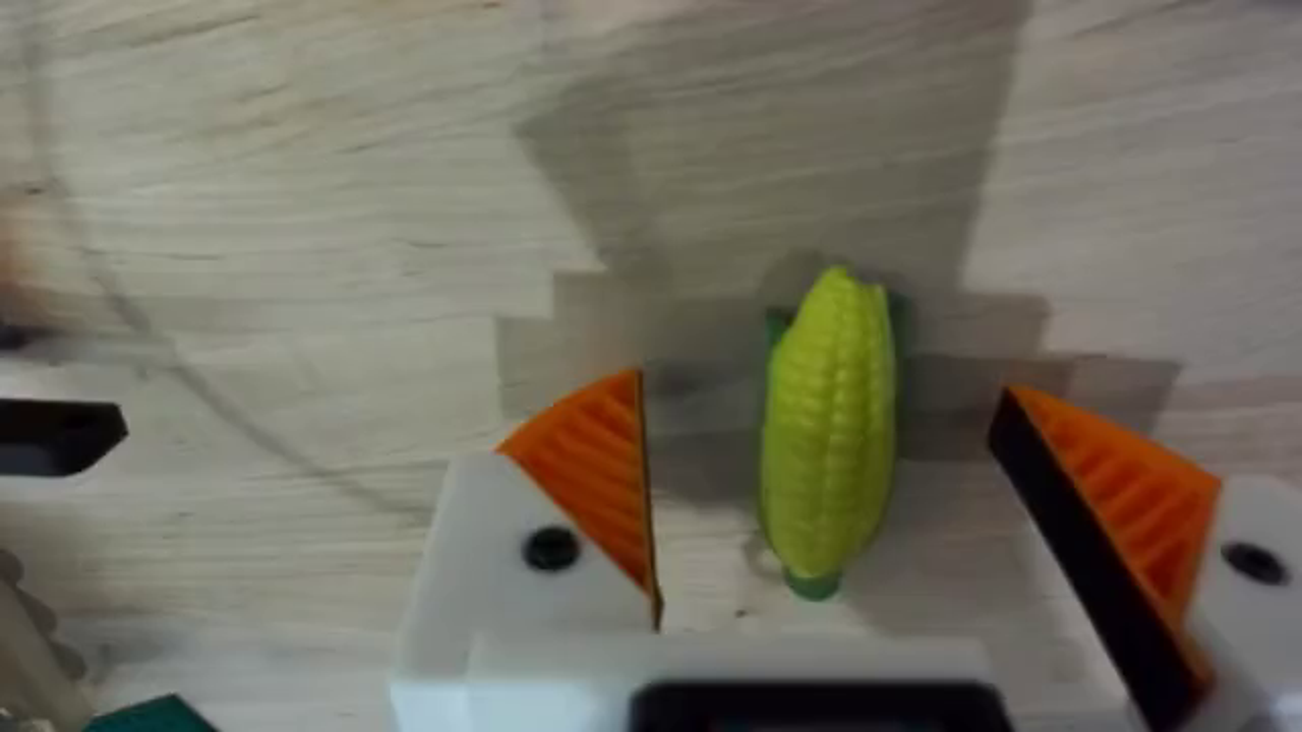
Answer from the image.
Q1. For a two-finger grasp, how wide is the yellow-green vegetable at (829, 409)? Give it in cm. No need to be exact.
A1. 3

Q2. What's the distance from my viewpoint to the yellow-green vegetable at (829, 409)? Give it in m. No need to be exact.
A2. 0.17

